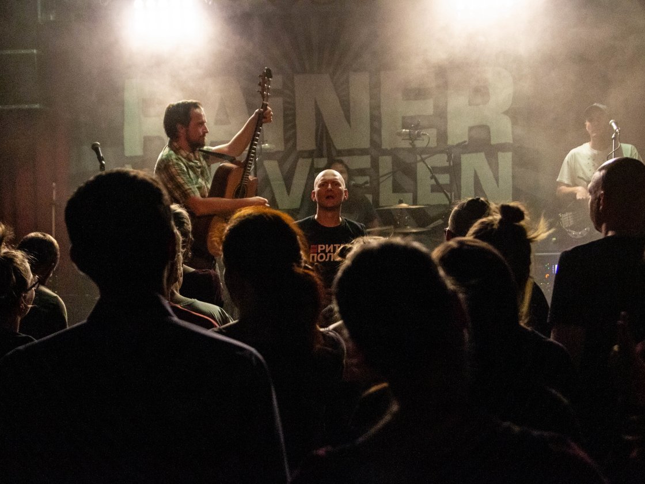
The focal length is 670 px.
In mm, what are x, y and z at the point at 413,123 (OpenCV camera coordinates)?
(1141, -1487, 8362)

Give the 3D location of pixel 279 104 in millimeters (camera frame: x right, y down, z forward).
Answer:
(-569, -1805, 8738)

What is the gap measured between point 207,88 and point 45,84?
6.58ft

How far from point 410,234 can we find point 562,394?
5.26 meters

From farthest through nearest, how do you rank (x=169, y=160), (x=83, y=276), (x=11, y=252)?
(x=83, y=276)
(x=169, y=160)
(x=11, y=252)

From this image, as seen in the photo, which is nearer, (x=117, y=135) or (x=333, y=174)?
(x=333, y=174)

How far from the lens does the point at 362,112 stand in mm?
8677

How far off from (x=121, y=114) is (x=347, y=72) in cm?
299

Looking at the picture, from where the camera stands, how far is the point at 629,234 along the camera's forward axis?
2465 mm

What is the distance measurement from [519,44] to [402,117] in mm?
1655

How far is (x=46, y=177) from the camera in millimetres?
8283

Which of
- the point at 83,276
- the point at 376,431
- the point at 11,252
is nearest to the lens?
the point at 376,431

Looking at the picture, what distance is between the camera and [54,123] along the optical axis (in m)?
8.42

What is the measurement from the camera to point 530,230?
2.19 meters

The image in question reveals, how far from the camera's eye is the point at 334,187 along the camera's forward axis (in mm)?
4751

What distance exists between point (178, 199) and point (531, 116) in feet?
17.5

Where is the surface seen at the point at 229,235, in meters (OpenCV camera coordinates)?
(-0.25, -0.02, 1.81)

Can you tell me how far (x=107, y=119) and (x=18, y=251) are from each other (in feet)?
22.4

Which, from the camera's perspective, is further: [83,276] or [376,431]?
[83,276]

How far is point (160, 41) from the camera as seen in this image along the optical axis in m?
8.44

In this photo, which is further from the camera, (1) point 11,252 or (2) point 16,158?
(2) point 16,158

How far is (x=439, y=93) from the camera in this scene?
8.52 m

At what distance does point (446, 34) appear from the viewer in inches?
329
